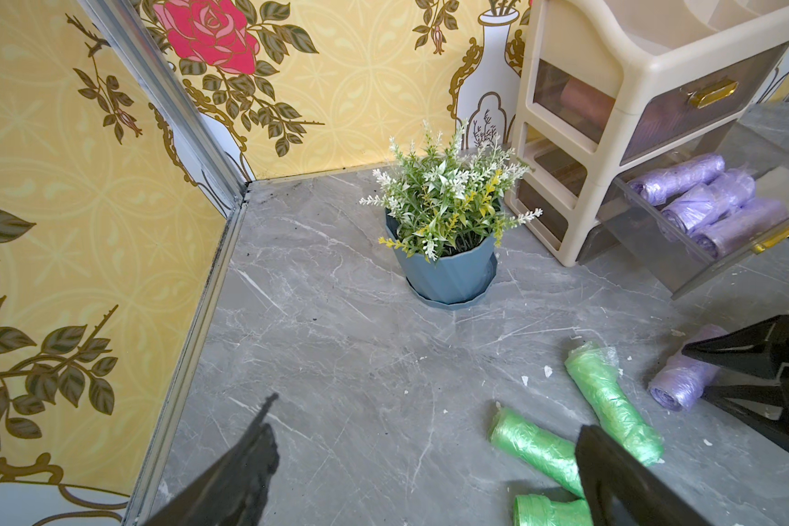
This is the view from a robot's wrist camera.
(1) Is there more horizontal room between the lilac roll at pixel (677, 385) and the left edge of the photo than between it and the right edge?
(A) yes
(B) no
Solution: A
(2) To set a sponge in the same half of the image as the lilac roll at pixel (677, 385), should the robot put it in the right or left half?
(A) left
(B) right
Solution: B
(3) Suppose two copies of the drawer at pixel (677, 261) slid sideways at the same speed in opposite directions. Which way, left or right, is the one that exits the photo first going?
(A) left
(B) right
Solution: B
